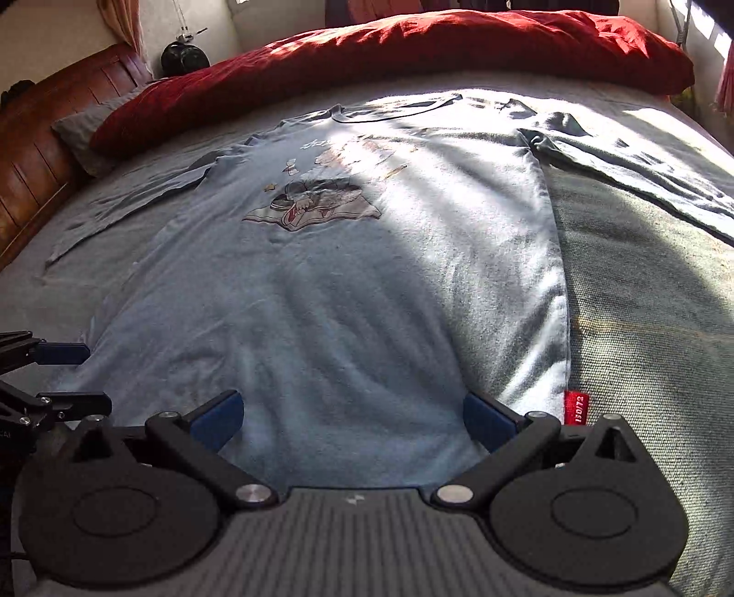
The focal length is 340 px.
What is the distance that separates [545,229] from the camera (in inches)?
7.20

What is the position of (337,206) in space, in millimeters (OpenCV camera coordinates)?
(-13, -83, 253)

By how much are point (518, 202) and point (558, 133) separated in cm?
15.9

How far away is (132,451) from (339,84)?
77.3 centimetres

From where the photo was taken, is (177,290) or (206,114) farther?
(206,114)

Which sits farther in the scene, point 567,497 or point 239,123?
point 239,123

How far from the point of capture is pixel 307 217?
0.255 meters

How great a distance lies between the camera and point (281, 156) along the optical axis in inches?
14.55

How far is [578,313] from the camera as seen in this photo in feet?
0.485

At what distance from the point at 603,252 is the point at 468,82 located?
481 millimetres

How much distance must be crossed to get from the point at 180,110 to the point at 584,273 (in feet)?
3.286

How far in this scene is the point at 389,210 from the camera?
9.13 inches

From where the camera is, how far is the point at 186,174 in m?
0.462

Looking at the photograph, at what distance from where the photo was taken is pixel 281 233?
9.90 inches

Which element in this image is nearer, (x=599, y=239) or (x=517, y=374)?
(x=517, y=374)

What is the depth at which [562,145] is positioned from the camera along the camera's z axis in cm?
24.6

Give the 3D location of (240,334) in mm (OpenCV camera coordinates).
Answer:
(-66, 10, 190)

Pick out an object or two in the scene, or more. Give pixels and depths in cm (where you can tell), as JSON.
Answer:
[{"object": "brown wooden headboard", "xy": [41, 137]}, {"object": "small red tag", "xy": [576, 408], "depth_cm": 11.5}, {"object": "bed", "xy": [642, 367], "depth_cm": 12.0}]
